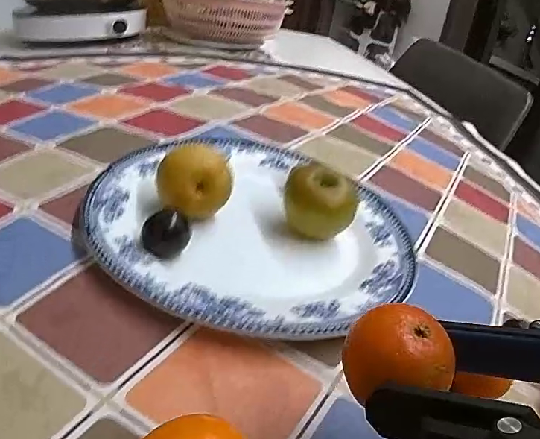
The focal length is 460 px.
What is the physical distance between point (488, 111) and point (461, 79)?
112mm

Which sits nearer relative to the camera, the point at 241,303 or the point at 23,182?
the point at 241,303

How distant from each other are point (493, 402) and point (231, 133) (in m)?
0.372

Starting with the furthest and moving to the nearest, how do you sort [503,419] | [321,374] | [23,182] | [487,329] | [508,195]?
[508,195] → [23,182] → [321,374] → [487,329] → [503,419]

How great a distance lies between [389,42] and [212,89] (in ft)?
6.170

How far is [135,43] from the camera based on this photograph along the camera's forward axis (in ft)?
2.484

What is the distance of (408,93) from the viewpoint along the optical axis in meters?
0.843

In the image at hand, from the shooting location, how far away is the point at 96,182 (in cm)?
29.4

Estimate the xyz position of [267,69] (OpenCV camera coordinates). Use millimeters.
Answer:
(4, -243, 715)

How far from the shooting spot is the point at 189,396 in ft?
0.604

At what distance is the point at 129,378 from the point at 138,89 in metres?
0.417

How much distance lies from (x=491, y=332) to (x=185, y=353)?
0.444ft

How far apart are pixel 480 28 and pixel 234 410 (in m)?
2.138

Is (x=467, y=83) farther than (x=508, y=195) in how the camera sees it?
Yes

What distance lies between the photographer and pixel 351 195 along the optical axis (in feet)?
0.966

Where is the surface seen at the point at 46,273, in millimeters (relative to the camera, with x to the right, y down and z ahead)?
(-122, 26, 230)

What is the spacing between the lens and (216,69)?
2.164 ft

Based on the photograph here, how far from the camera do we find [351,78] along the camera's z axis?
0.807 m

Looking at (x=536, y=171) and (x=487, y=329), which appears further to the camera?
(x=536, y=171)

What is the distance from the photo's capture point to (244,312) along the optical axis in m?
0.220

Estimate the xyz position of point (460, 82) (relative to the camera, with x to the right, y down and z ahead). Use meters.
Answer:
(0.392, -0.299, 0.862)

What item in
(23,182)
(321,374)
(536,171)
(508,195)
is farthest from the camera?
(536,171)

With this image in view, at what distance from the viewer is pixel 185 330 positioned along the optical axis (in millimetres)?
217
